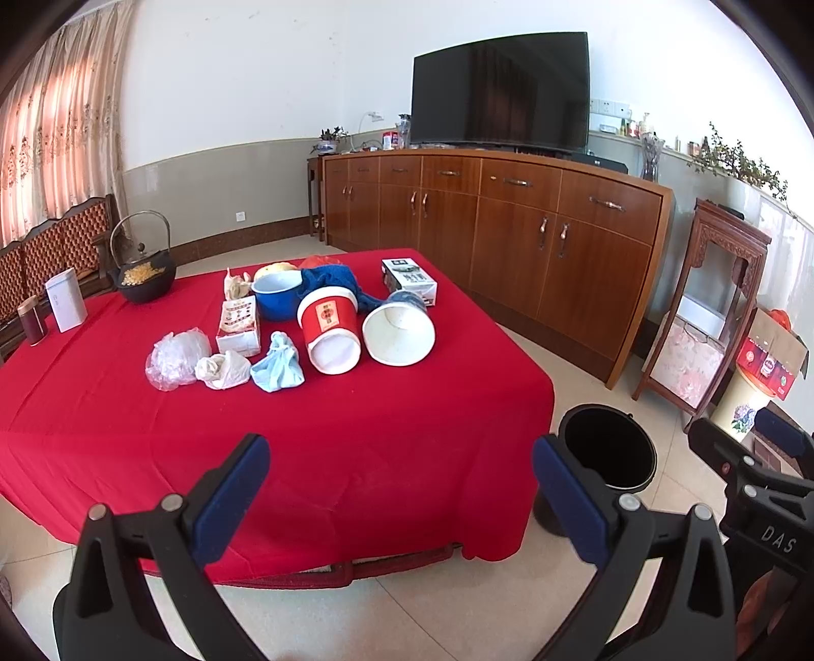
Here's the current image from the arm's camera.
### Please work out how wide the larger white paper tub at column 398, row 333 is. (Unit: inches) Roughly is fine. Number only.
3

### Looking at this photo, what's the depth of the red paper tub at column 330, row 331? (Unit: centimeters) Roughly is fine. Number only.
30

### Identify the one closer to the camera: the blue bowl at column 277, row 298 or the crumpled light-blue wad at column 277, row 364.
crumpled light-blue wad

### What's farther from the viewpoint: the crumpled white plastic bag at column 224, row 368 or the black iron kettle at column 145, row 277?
black iron kettle

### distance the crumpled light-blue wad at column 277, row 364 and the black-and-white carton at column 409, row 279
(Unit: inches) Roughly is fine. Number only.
9

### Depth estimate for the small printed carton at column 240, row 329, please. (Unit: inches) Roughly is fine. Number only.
13

